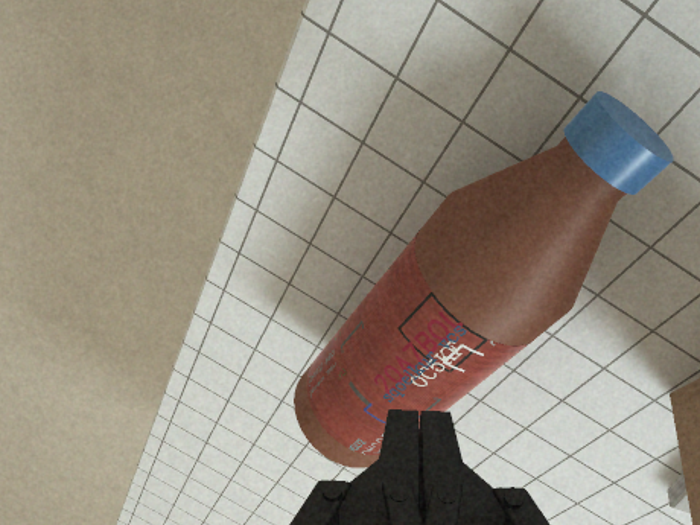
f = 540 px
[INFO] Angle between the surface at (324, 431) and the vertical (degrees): 71
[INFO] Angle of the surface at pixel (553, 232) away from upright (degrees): 65
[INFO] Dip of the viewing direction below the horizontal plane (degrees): 52
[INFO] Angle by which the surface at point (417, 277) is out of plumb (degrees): 41
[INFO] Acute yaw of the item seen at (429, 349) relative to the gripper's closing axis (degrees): 60
